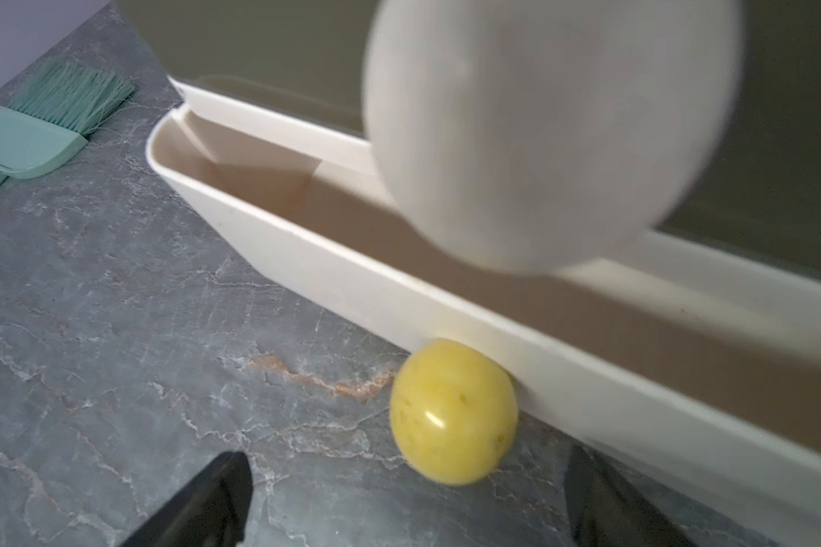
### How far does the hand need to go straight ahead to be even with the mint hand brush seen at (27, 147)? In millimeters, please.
272 millimeters more.

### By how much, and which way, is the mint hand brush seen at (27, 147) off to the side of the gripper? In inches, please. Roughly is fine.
13 inches left to line up with the mint hand brush seen at (27, 147).

